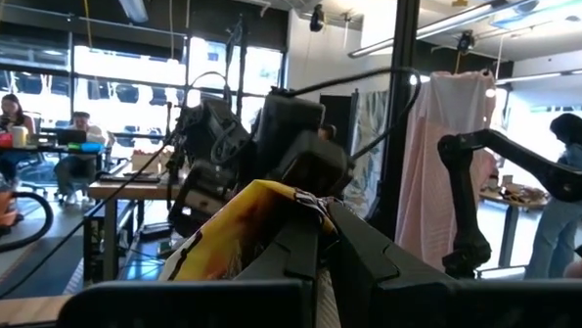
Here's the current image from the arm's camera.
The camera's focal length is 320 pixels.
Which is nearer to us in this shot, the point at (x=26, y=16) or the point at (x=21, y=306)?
point at (x=21, y=306)
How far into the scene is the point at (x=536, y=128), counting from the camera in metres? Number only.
3.49
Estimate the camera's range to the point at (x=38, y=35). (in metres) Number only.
2.61
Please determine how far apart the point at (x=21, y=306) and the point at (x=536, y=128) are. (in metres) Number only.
4.40
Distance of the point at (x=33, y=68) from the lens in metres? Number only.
2.63
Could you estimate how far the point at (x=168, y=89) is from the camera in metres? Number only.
2.85
